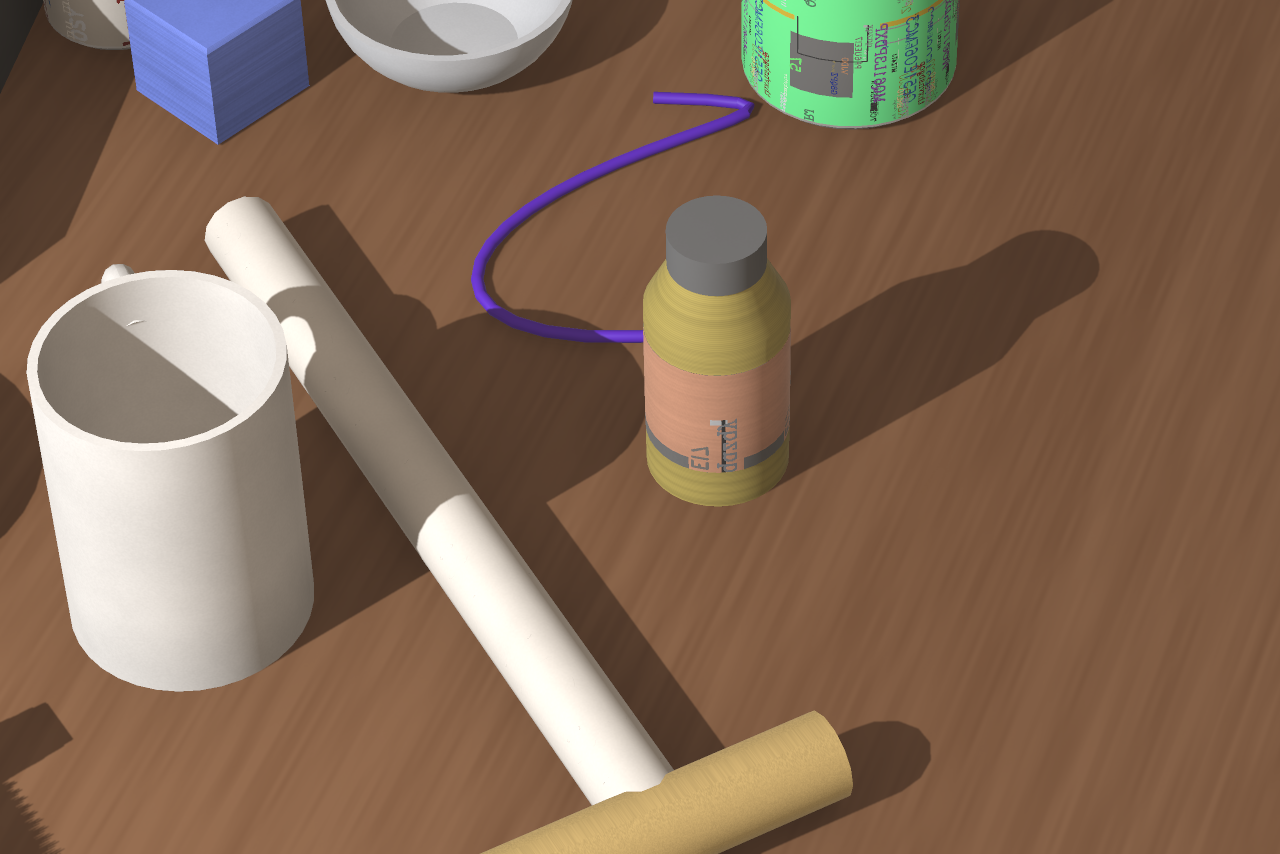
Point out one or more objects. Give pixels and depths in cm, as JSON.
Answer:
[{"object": "mug", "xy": [177, 516], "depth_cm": 111.4}]

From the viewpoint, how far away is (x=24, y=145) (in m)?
1.341

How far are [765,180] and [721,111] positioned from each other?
0.126 ft

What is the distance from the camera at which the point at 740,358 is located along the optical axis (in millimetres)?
1172

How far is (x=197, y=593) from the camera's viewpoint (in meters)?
1.137

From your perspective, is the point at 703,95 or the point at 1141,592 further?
the point at 703,95

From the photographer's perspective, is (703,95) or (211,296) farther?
(703,95)

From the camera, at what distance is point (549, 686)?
1.134 metres

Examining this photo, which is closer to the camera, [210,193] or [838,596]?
[838,596]

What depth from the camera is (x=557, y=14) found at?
4.380 ft

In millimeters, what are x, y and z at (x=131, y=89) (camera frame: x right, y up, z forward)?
(-176, 117, 1361)

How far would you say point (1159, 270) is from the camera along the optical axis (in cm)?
128.7

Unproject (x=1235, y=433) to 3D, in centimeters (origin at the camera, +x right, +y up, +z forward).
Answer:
(18.7, -0.2, 123.4)

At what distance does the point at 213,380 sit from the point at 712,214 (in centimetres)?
15.6

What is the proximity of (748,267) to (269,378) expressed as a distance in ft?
0.473

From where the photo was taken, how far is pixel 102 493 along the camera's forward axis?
111.0 centimetres

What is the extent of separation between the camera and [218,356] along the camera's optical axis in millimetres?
1164

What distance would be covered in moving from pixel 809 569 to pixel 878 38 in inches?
8.13
